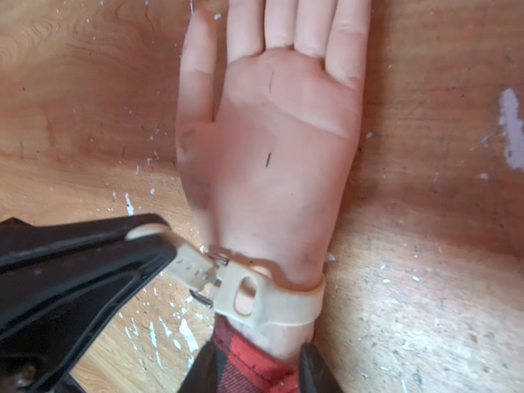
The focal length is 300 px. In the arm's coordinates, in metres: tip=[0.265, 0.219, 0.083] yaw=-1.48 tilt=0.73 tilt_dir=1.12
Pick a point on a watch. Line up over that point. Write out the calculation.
Watch: at (269, 301)
Spot straight below the gripper: (315, 314)
Error right in the image ~ -0.011 m
Error up in the image ~ 0.008 m
Image right, in the arm's axes = (cos(yaw), sin(yaw)) = (cos(-1.48), sin(-1.48)) = (0.091, -0.996)
Image up, in the arm's axes = (-sin(yaw), cos(yaw)) = (0.996, 0.091)
Move = error right * image right + error up * image up = -0.011 * (0.091, -0.996) + 0.008 * (0.996, 0.091) = (0.007, 0.012) m
Goal = tip + move = (0.265, 0.219) + (0.007, 0.012) = (0.272, 0.231) m
Distance to move = sqrt(0.007**2 + 0.012**2) = 0.014 m
Lined up before the move (within 0.02 m)? 0.014 < 0.02, so yes
